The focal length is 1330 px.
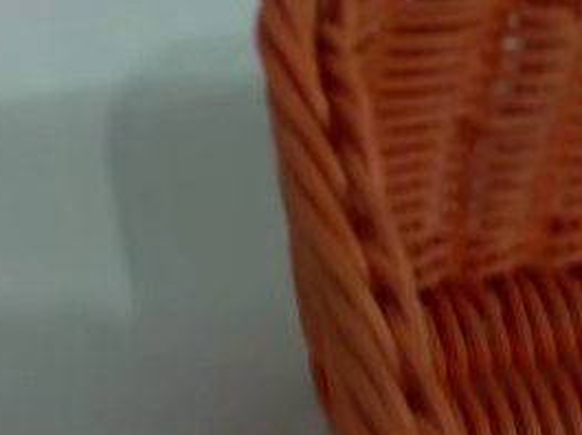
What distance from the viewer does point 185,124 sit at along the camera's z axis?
0.34 metres

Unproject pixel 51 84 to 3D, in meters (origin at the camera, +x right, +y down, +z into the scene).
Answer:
(-0.061, -0.034, 0.341)

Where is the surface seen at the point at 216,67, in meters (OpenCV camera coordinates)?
(-0.020, -0.040, 0.357)

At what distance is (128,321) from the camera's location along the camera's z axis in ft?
1.03

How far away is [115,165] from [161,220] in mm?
19

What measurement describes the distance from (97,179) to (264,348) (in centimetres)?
5.9

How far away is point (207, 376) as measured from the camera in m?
0.31

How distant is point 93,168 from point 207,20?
5.7 centimetres

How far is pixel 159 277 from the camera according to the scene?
323mm

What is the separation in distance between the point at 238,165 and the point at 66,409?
0.08 meters

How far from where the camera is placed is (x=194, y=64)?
355 millimetres

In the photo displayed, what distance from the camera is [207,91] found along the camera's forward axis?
35.2 cm

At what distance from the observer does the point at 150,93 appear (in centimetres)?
34.7

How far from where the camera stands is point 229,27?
1.194 feet

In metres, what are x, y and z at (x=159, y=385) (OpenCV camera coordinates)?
(-0.031, 0.039, 0.310)

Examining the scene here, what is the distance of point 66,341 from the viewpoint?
30.9cm

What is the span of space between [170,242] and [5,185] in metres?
0.04
